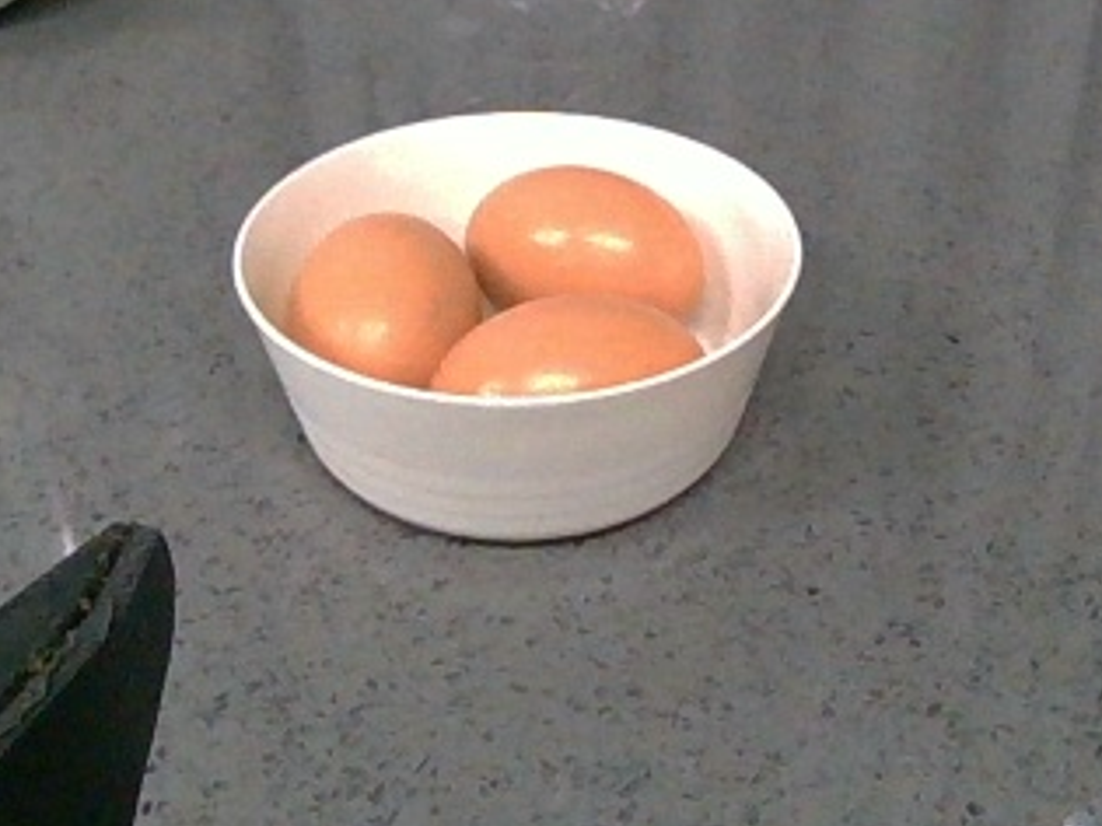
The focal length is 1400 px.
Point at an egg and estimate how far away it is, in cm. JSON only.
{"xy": [554, 225], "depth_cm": 31.6}
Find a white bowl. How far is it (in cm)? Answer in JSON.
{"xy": [571, 467], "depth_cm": 25.9}
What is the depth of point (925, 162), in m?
0.432
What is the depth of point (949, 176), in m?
0.425
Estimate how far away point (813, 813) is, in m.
0.227
